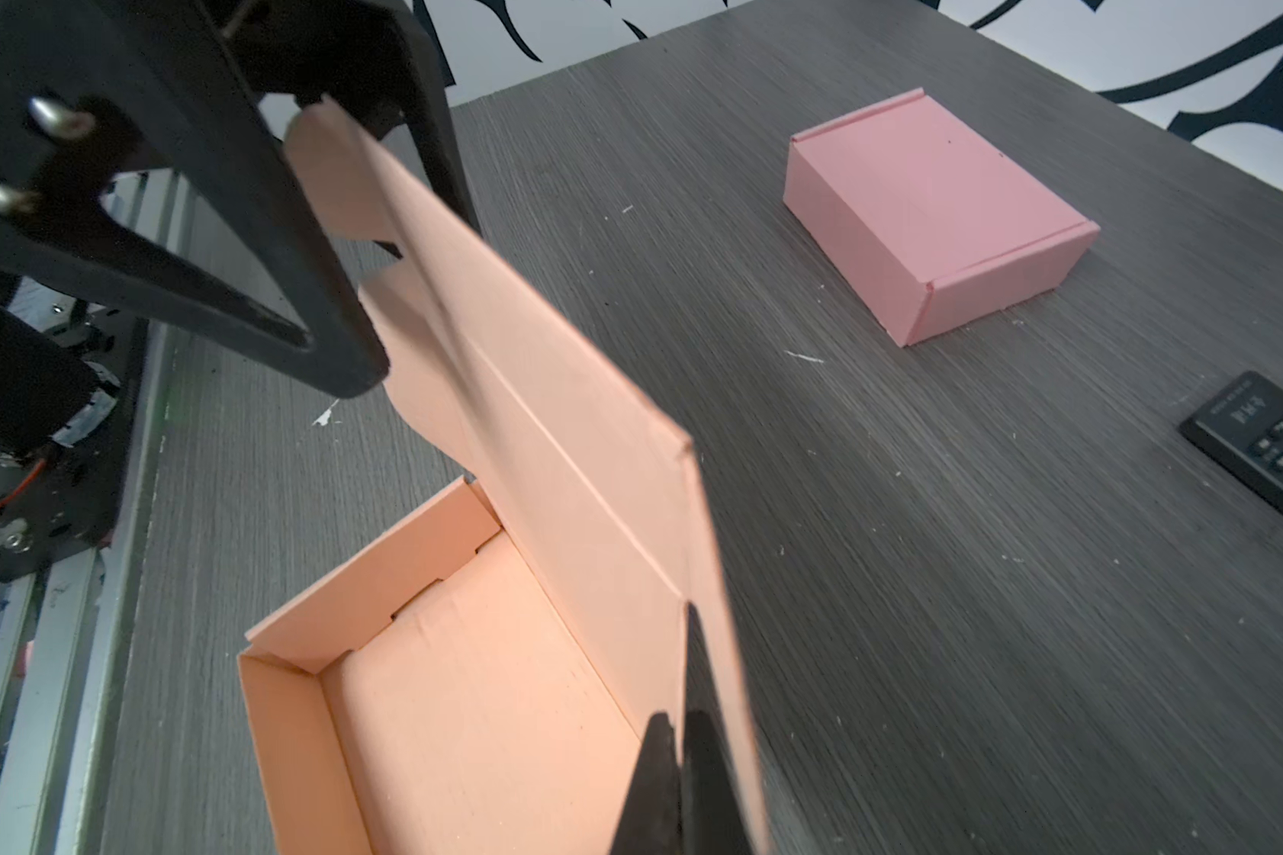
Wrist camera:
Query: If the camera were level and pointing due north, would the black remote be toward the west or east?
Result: east
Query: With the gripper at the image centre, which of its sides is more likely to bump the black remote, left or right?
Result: right
